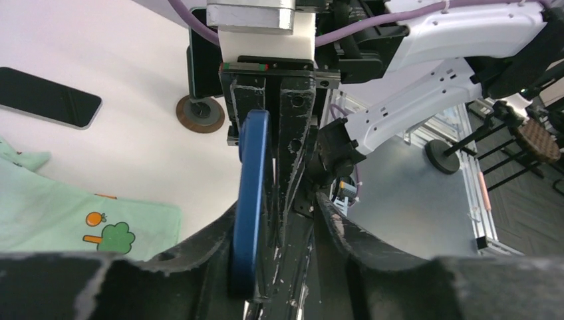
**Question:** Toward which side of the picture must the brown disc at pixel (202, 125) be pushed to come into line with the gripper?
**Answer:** Right.

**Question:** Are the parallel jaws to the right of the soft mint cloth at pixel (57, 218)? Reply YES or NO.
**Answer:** YES.

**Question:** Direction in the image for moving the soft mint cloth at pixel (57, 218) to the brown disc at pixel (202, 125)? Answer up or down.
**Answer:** Up.

